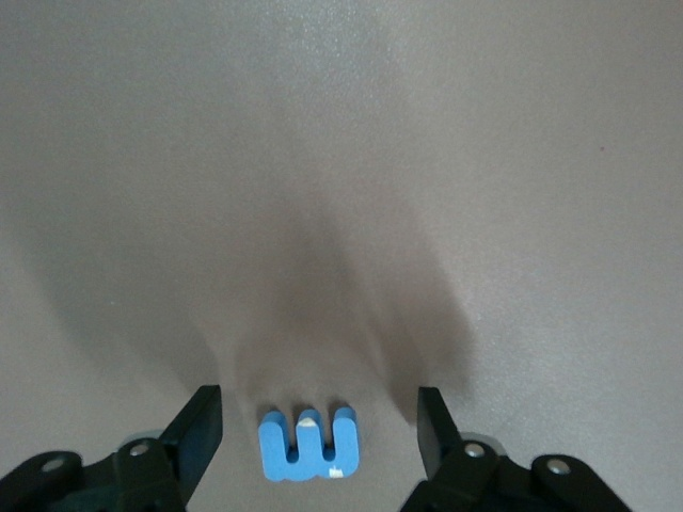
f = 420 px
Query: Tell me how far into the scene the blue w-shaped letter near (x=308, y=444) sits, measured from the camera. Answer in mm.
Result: 151mm
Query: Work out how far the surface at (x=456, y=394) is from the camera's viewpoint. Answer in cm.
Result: 15.3cm
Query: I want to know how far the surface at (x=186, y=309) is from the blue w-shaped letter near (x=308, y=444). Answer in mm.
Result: 67mm
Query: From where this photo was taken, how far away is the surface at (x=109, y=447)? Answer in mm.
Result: 164mm
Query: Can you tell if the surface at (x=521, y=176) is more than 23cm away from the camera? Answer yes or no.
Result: No
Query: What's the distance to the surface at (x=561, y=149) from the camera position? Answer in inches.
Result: 5.5in
